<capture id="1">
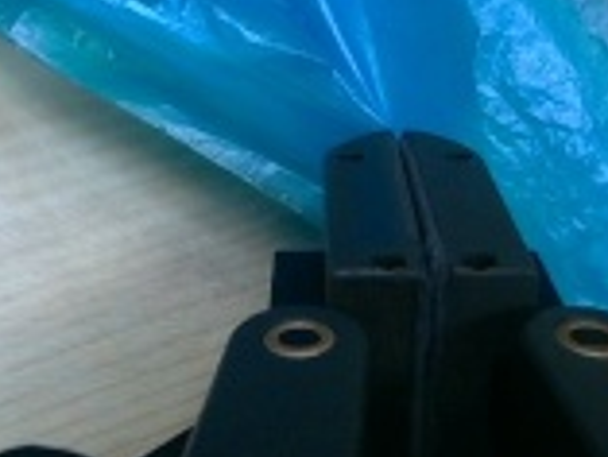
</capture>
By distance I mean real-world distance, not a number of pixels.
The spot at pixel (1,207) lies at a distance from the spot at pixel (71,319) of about 2.0 centimetres.
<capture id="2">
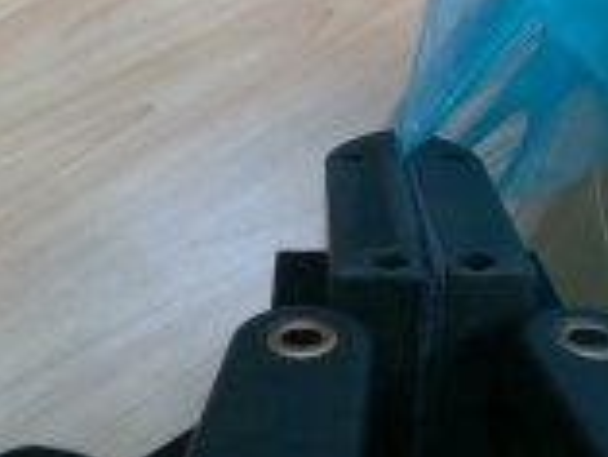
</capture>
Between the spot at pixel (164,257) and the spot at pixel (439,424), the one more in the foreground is the spot at pixel (439,424).
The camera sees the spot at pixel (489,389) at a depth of 8.3 centimetres.
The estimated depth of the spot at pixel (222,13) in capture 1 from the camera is 11.9 centimetres.
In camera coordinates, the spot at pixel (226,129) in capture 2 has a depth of 32.3 centimetres.
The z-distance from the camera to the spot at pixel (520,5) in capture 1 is 12.5 centimetres.
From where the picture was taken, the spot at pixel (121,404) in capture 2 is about 26.1 centimetres away.
